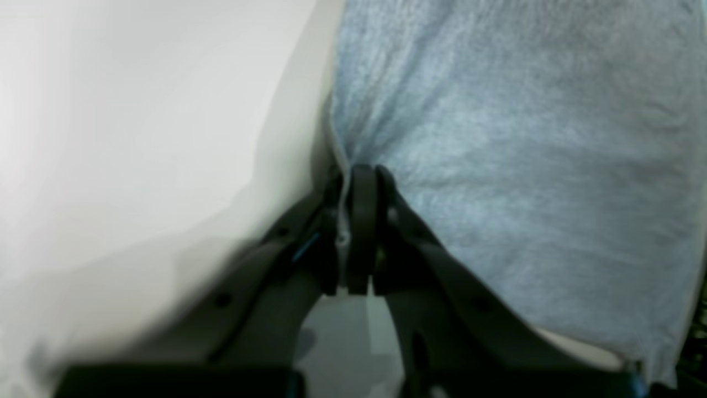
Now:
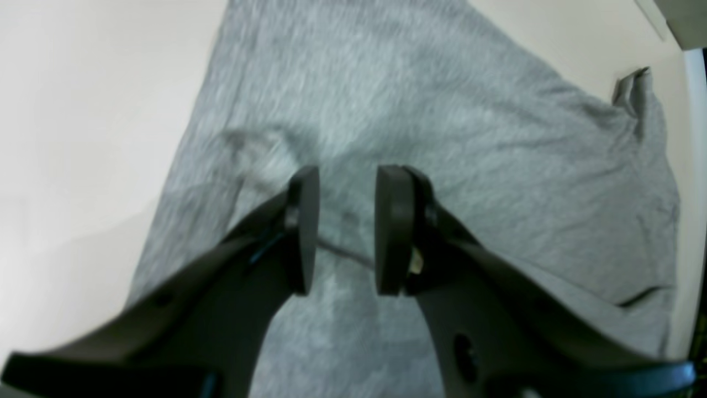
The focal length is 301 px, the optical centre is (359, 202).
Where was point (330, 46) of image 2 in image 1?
out of view
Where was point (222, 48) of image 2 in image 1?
out of view
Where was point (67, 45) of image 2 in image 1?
out of view
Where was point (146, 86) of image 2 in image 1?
out of view
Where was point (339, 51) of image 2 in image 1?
out of view
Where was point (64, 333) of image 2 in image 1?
out of view
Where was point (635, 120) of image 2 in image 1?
out of view
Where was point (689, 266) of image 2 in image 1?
out of view
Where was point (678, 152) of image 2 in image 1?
out of view
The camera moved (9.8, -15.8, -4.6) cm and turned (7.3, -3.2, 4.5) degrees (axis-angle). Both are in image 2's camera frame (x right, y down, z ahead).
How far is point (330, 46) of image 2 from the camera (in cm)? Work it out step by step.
In image 1: out of view, so can't triangulate
Estimated depth ~ 19.9 cm
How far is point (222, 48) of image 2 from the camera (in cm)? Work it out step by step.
In image 1: out of view, so can't triangulate
Estimated depth ~ 17.0 cm
